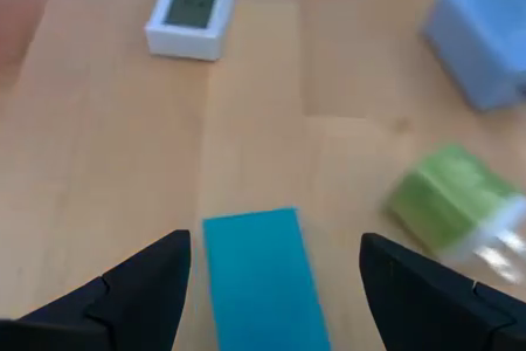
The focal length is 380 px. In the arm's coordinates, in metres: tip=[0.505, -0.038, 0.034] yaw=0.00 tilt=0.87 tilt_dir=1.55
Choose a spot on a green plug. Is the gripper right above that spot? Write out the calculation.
Green plug: pixel (457, 206)
Where the gripper would land: (268, 266)
Gap right in the picture ≈ 0.061 m
Gap up in the picture ≈ 0.016 m
Picture right, in the arm's axes = (cos(yaw), sin(yaw)) = (cos(0.00), sin(0.00)) = (1.000, 0.000)
Picture up, in the arm's axes = (-sin(yaw), cos(yaw)) = (0.000, 1.000)
Move = gap right × picture right + gap up × picture up = 0.061 × (1.000, 0.000) + 0.016 × (0.000, 1.000) = (0.061, 0.016) m
New position = tip + move = (0.505, -0.038) + (0.061, 0.016) = (0.566, -0.022) m
Distance to move = √(0.061² + 0.016²) = 0.063 m
Lined up (within 0.02 m)? 0.063 ≥ 0.02, so no
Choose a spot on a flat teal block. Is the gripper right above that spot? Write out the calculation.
Flat teal block: pixel (264, 295)
Where the gripper would land: (268, 266)
Gap right in the picture ≈ -0.002 m
Gap up in the picture ≈ -0.009 m
Picture right, in the arm's axes = (cos(yaw), sin(yaw)) = (cos(0.00), sin(0.00)) = (1.000, 0.000)
Picture up, in the arm's axes = (-sin(yaw), cos(yaw)) = (0.000, 1.000)
Move = gap right × picture right + gap up × picture up = -0.002 × (1.000, 0.000) + (-0.009) × (0.000, 1.000) = (-0.002, -0.009) m
New position = tip + move = (0.505, -0.038) + (-0.002, -0.009) = (0.503, -0.047) m
Distance to move = √((-0.002)² + (-0.009)²) = 0.009 m
Lined up (within 0.02 m)? 0.009 < 0.02, so yes
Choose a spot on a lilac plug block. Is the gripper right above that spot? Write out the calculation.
Lilac plug block: pixel (504, 38)
Where the gripper would land: (268, 266)
Gap right in the picture ≈ 0.103 m
Gap up in the picture ≈ 0.095 m
Picture right, in the arm's axes = (cos(yaw), sin(yaw)) = (cos(0.00), sin(0.00)) = (1.000, 0.000)
Picture up, in the arm's axes = (-sin(yaw), cos(yaw)) = (0.000, 1.000)
Move = gap right × picture right + gap up × picture up = 0.103 × (1.000, 0.000) + 0.095 × (0.000, 1.000) = (0.103, 0.095) m
New position = tip + move = (0.505, -0.038) + (0.103, 0.095) = (0.608, 0.057) m
Distance to move = √(0.103² + 0.095²) = 0.140 m
Lined up (within 0.02 m)? 0.140 ≥ 0.02, so no
